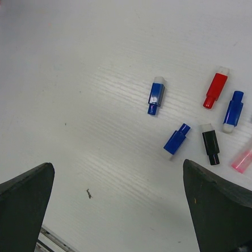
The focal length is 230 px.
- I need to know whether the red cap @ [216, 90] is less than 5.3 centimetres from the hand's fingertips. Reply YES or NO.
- NO
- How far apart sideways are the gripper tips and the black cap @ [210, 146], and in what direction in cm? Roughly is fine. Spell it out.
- right by nine centimetres
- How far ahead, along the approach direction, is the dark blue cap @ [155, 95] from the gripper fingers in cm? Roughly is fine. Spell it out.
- ten centimetres
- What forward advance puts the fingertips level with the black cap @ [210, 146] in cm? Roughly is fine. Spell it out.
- five centimetres
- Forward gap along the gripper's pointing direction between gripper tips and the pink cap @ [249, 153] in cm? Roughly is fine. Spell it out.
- four centimetres
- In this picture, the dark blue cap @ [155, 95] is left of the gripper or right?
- right
